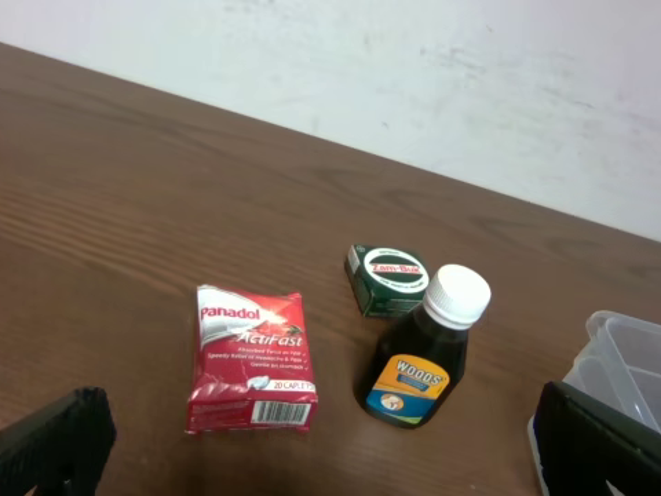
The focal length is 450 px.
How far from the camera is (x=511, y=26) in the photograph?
518 mm

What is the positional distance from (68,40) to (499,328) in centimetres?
65.1

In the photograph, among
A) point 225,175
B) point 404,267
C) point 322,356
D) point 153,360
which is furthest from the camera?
point 225,175

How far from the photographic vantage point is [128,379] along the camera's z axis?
0.845ft

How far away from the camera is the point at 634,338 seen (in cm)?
25.8

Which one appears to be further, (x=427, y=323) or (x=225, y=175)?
(x=225, y=175)

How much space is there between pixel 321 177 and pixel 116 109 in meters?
0.263

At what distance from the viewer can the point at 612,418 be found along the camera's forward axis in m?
0.076

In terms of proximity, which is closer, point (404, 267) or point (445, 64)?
point (404, 267)

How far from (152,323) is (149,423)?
74 millimetres

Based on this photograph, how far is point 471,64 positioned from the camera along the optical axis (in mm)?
546

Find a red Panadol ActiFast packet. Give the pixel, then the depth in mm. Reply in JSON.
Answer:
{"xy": [252, 360], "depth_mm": 249}

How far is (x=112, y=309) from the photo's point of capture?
295mm

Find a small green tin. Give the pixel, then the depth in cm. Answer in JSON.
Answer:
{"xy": [389, 273], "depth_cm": 36.3}

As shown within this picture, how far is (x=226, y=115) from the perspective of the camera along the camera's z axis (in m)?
0.605

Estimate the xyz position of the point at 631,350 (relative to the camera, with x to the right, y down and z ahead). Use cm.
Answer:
(17.4, 6.0, 26.4)

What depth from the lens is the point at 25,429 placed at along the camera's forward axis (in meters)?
0.069

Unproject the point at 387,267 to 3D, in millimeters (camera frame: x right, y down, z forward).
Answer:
(46, 16, 369)

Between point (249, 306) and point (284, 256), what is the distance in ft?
0.373

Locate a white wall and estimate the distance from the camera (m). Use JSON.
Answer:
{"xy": [420, 69], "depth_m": 0.558}
